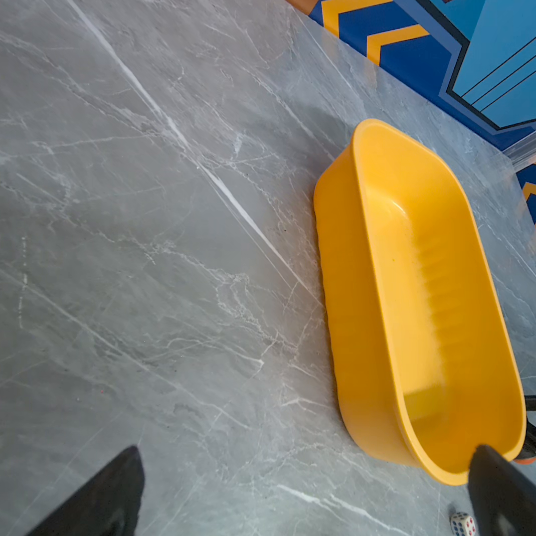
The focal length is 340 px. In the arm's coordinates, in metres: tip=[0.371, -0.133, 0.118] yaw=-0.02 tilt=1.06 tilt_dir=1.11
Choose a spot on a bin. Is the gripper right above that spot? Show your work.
Bin: at (339, 292)
Going straight down, the gripper lands at: (182, 460)
Gap right in the picture ≈ 0.088 m
Gap up in the picture ≈ 0.099 m
Picture right, in the arm's axes = (cos(yaw), sin(yaw)) = (cos(-0.02), sin(-0.02)) = (1.000, -0.020)
Picture up, in the arm's axes = (-sin(yaw), cos(yaw)) = (0.020, 1.000)
Move = gap right × picture right + gap up × picture up = 0.088 × (1.000, -0.020) + 0.099 × (0.020, 1.000) = (0.090, 0.097) m
Target = tip + move = (0.371, -0.133) + (0.090, 0.097) = (0.461, -0.036) m
Length of the move = √(0.090² + 0.097²) = 0.132 m
Lined up (within 0.02 m)? 0.132 ≥ 0.02, so no
